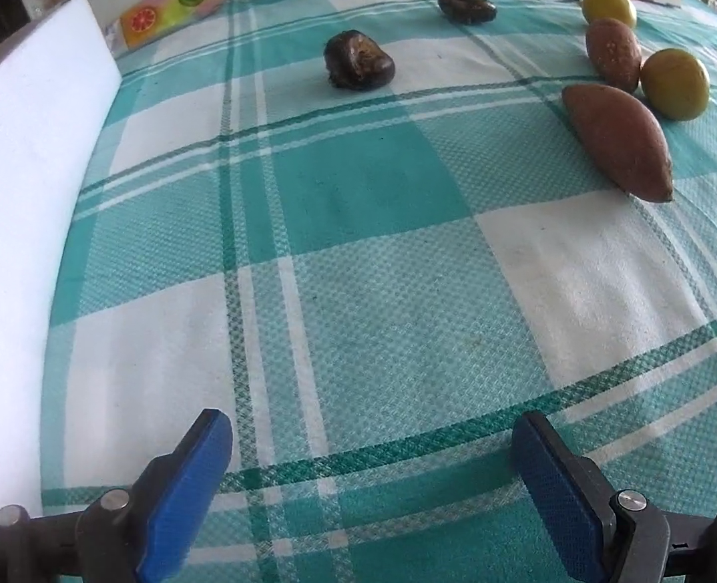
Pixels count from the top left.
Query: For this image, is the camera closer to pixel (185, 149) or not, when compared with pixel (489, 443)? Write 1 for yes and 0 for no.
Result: 0
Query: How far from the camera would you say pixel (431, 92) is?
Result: roughly 21.2 cm
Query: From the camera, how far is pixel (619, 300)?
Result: roughly 13.0 cm
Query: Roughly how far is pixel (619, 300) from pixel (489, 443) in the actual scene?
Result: roughly 7.3 cm
